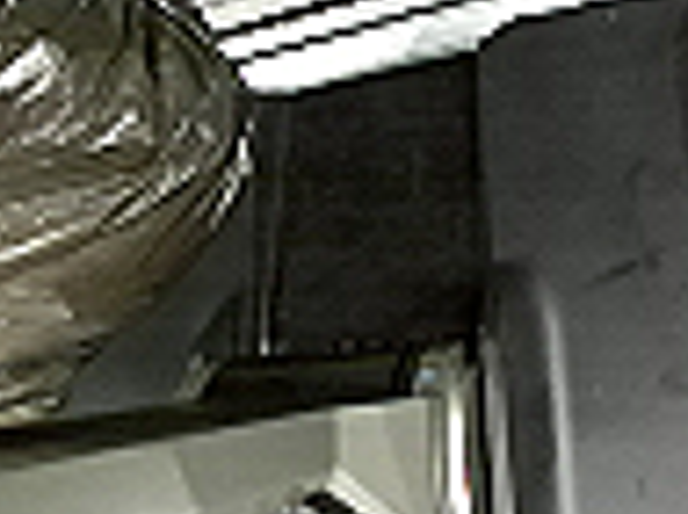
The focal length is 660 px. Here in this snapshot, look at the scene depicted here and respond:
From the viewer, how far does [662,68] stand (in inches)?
14.50

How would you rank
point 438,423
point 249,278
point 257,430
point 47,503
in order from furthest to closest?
1. point 249,278
2. point 438,423
3. point 257,430
4. point 47,503

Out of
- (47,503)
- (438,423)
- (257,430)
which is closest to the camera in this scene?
(47,503)

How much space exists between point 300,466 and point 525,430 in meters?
0.187

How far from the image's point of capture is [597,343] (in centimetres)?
35.7

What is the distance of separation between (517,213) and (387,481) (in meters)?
0.189

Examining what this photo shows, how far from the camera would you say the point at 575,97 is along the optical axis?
1.259ft

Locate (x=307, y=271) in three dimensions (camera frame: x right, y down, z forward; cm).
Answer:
(-2.5, 1.0, 46.3)

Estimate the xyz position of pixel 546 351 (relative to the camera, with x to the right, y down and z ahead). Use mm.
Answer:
(115, 53, 363)

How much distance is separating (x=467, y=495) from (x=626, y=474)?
9.5 cm

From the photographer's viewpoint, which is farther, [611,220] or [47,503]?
[611,220]

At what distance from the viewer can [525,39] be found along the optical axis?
0.402 m

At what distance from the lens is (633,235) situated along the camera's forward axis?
1.188ft

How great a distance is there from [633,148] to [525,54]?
88 mm

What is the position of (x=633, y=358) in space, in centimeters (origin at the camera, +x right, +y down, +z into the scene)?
(16.0, 5.6, 35.1)

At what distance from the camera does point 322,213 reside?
464 mm

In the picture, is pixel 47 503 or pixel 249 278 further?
pixel 249 278

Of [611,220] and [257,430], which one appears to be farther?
[611,220]

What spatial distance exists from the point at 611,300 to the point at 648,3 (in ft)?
0.576

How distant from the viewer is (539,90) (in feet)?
1.286

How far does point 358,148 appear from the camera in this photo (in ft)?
1.542

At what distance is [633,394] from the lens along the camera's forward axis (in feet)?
1.140

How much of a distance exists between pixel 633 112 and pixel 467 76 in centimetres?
11.0
